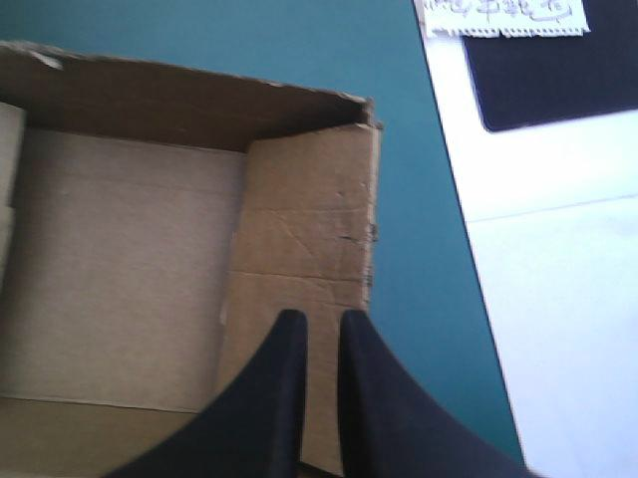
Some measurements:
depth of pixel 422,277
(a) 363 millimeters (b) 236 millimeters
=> (a) 363 millimeters
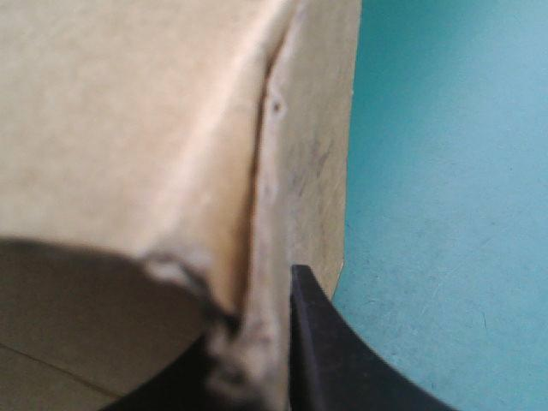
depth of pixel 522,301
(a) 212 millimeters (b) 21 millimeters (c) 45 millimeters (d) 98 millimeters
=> (a) 212 millimeters
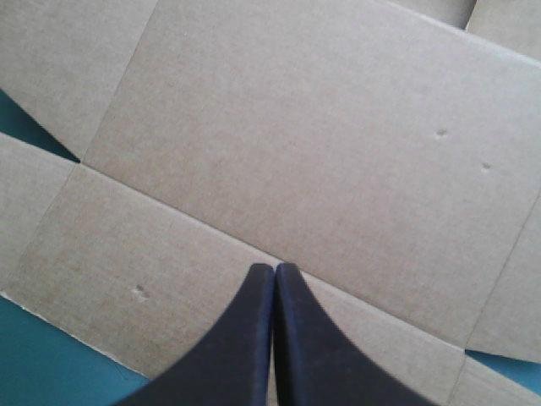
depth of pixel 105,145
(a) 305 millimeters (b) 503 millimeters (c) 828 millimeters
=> (a) 305 millimeters
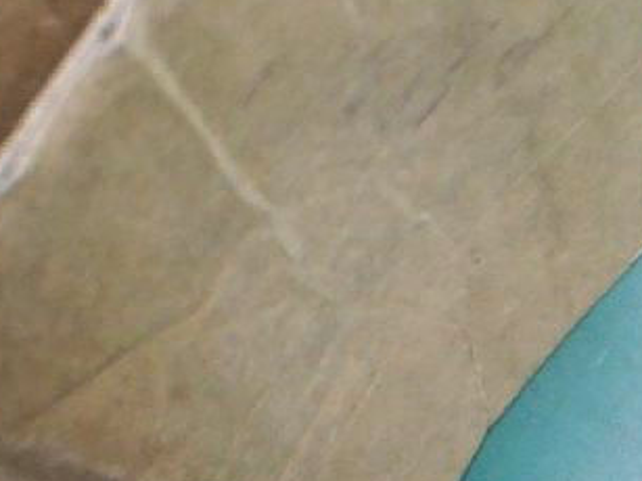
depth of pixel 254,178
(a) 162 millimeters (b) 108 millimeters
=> (b) 108 millimeters
